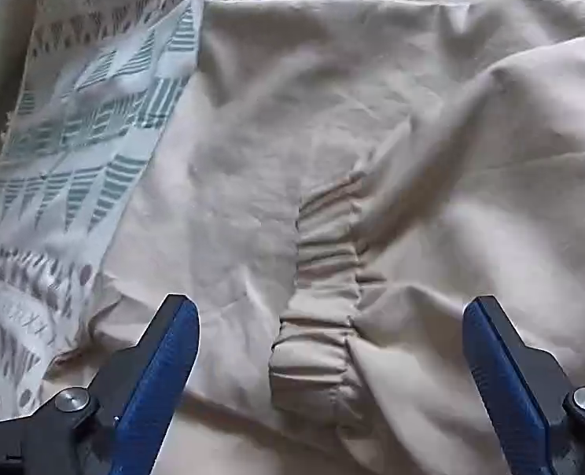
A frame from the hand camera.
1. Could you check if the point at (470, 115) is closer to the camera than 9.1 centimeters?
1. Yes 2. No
2
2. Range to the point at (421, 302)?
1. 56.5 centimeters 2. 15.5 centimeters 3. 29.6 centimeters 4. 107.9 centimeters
2
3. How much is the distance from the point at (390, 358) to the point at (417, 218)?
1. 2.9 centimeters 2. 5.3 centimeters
2
